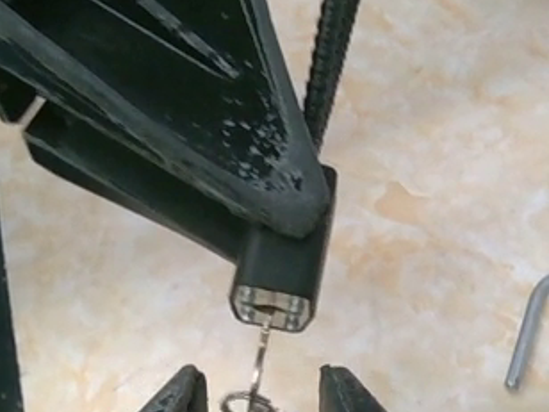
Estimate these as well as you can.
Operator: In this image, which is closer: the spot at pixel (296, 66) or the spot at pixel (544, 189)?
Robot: The spot at pixel (544, 189)
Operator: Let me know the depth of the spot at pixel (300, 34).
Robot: 58.4 cm
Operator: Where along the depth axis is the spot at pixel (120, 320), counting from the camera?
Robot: 40.3 cm
